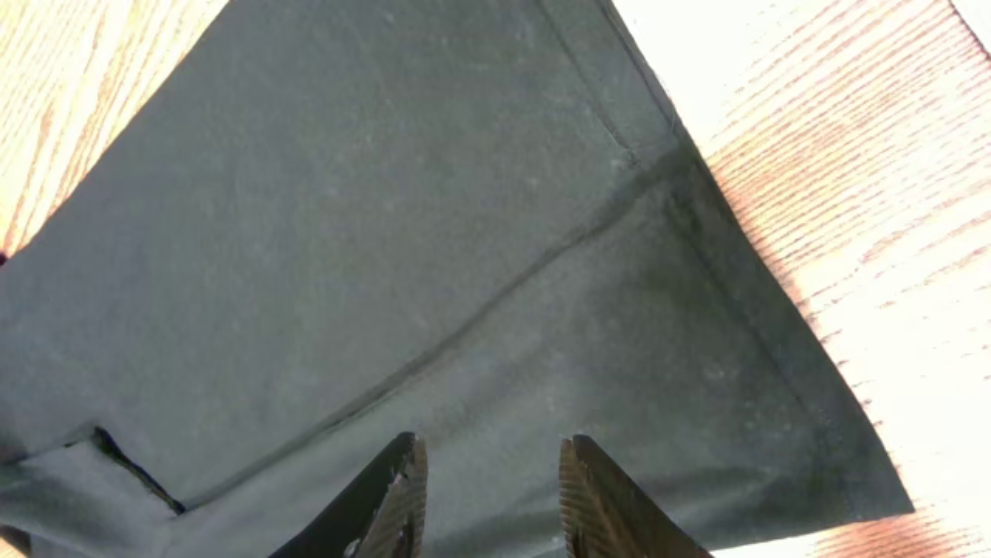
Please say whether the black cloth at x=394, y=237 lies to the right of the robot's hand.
no
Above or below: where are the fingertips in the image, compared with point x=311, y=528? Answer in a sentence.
The fingertips appear above point x=311, y=528 in the image.
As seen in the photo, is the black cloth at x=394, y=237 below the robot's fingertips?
No.
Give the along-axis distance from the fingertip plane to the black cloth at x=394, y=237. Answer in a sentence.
To be level with the black cloth at x=394, y=237, the gripper must still advance 0.150m.
